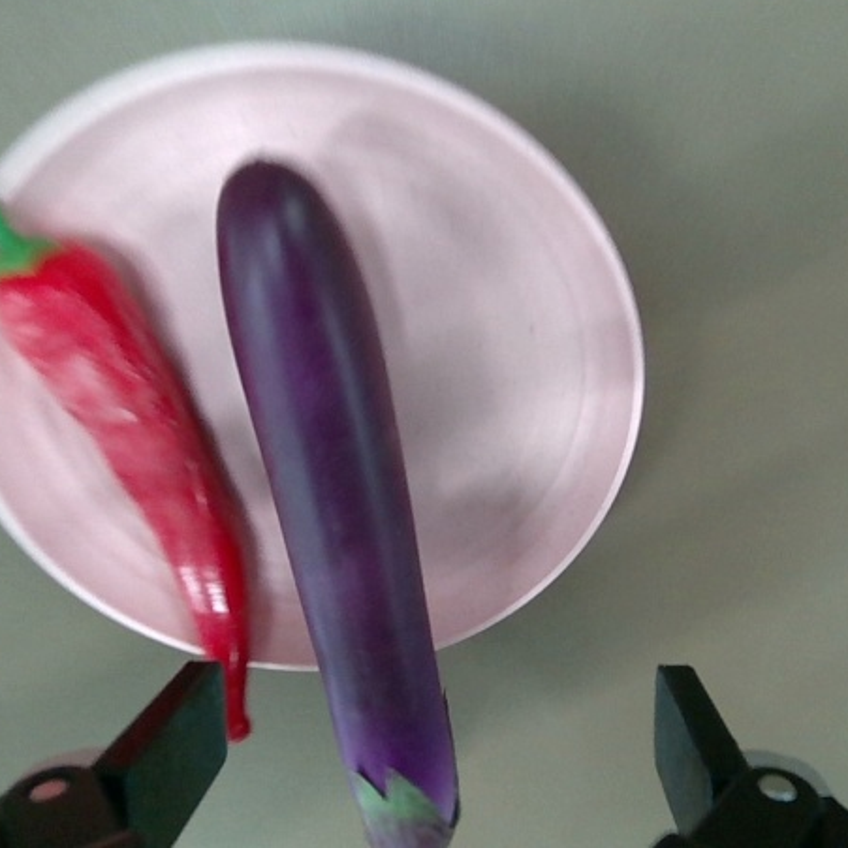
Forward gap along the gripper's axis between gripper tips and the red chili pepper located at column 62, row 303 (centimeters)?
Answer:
2.6
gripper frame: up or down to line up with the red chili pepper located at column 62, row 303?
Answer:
up
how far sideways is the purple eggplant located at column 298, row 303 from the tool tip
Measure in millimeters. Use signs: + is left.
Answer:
31
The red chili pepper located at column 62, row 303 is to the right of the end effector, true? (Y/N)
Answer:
N.
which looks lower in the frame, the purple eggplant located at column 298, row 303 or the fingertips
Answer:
The fingertips.
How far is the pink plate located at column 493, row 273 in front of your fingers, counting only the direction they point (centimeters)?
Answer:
6.6
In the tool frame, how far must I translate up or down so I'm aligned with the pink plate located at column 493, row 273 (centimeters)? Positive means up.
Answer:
9.7
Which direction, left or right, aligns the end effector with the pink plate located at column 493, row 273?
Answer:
right
